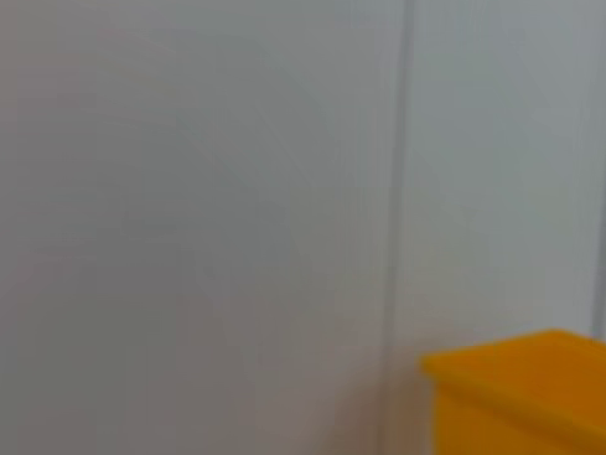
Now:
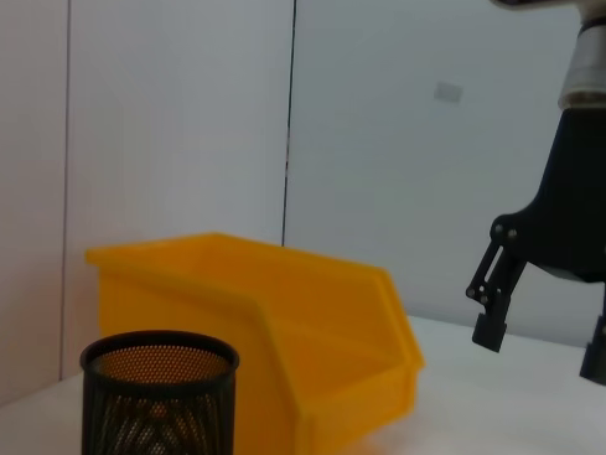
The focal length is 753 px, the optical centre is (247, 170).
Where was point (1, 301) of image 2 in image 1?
[328, 409]
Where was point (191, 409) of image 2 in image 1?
out of view
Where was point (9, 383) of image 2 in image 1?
out of view
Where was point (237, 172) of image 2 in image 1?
[551, 243]
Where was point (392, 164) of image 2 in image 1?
out of view
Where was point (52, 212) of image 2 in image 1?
[375, 308]
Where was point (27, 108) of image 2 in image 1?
[355, 197]
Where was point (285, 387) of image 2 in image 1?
out of view
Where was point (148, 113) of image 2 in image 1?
[466, 187]
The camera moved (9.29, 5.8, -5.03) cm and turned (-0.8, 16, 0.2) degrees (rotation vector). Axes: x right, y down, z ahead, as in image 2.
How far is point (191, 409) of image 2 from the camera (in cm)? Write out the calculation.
Same point in image 1: out of view, so can't triangulate
Depth ≈ 36.4 cm
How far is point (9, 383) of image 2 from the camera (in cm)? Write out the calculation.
Same point in image 1: out of view, so can't triangulate
Depth ≈ 57.5 cm
